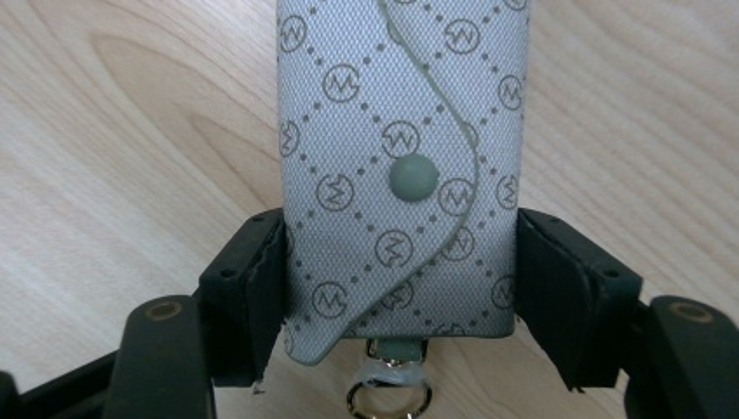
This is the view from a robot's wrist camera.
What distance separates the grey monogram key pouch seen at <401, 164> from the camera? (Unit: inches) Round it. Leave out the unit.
3
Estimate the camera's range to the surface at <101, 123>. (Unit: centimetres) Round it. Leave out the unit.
12
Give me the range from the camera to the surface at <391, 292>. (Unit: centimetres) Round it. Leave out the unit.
8
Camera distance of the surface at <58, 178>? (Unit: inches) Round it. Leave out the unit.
5
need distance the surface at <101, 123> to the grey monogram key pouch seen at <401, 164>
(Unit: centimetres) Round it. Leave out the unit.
11
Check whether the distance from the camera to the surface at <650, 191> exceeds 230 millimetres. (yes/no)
No
